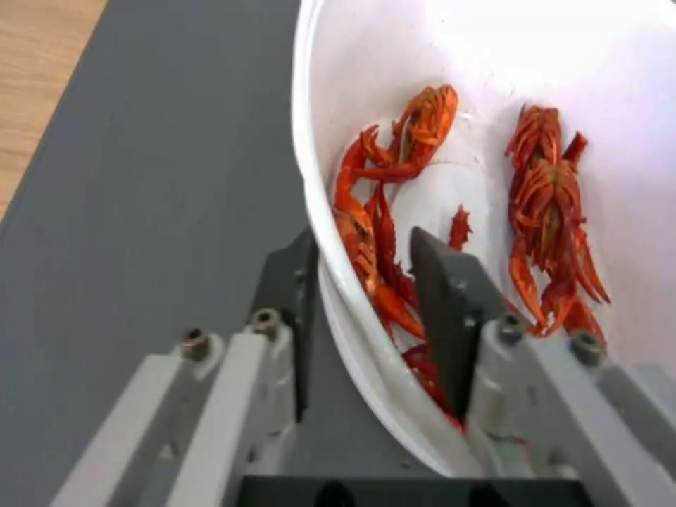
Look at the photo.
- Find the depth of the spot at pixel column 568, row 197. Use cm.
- It's about 18.9 centimetres away.
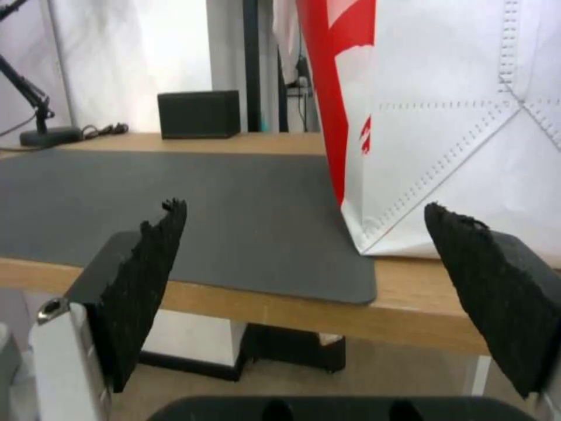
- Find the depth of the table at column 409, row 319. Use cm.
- It's about 20.2 centimetres away.
